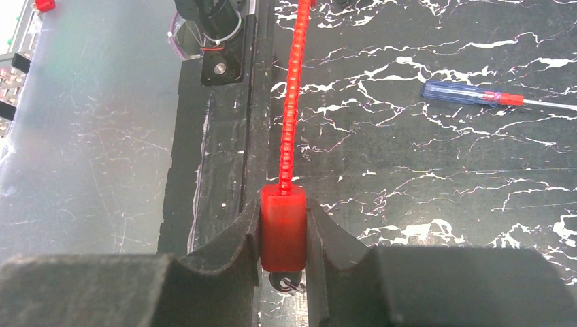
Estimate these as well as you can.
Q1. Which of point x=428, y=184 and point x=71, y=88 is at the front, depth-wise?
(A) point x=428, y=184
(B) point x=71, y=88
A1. (A)

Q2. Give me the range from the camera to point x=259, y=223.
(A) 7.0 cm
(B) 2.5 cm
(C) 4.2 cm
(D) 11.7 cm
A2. (D)

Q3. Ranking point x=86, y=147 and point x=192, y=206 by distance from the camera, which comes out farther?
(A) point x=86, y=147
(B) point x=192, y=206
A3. (A)

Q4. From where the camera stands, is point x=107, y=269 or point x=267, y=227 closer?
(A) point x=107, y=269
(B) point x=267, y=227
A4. (A)

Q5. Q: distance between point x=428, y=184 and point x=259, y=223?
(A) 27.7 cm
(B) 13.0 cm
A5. (A)

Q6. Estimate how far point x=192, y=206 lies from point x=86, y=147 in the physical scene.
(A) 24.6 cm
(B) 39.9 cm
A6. (A)

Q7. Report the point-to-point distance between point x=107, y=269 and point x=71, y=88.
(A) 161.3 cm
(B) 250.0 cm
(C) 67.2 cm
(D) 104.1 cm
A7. (C)

